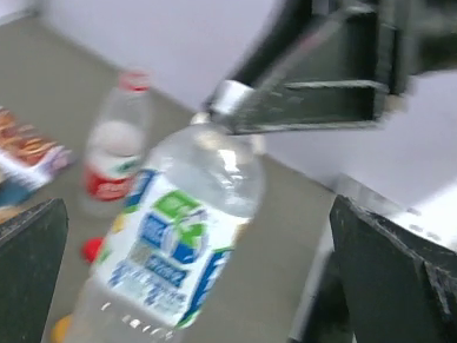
Turning the camera which way, right or left, would succeed in moving the red plastic cap near <136, 81> toward the centre of the frame?
[A] left
[B] right
-> [A] left
Would pulling the bottle near <118, 138> to the left bring it closer to the centre of the photo?
[A] no
[B] yes
-> [A] no
